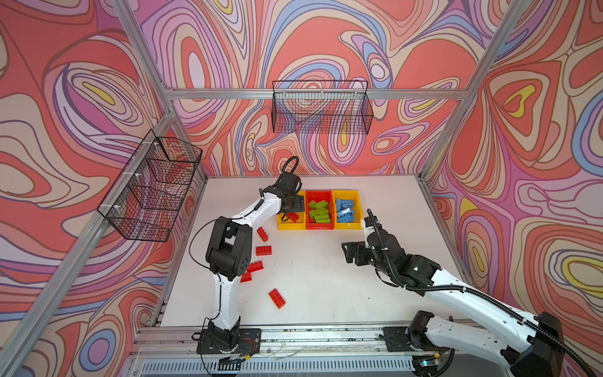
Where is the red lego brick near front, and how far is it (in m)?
(279, 302), 0.813 m
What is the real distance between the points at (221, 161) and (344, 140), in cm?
64.1
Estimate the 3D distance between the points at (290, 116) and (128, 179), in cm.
65.8
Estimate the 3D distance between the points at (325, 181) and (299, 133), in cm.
31.4
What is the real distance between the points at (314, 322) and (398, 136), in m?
0.91
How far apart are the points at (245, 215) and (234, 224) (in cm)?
3.7
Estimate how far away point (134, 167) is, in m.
0.74
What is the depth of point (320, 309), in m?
0.82
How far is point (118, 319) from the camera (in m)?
0.69
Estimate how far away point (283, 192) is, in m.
0.72
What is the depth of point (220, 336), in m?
0.64
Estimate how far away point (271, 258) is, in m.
0.94
